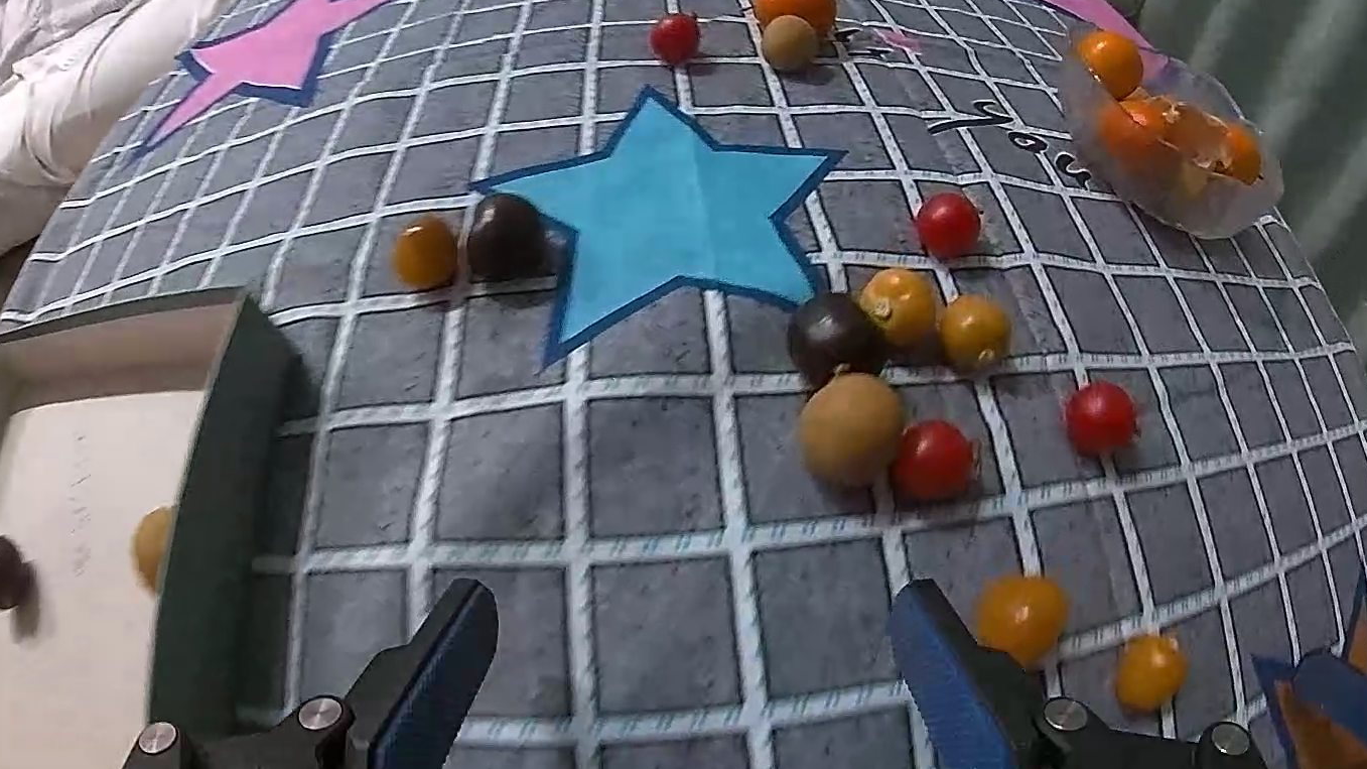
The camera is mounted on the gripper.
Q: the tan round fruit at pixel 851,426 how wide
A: 25mm.
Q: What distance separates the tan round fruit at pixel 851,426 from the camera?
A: 141mm.
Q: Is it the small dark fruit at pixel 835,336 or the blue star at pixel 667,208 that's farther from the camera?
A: The blue star.
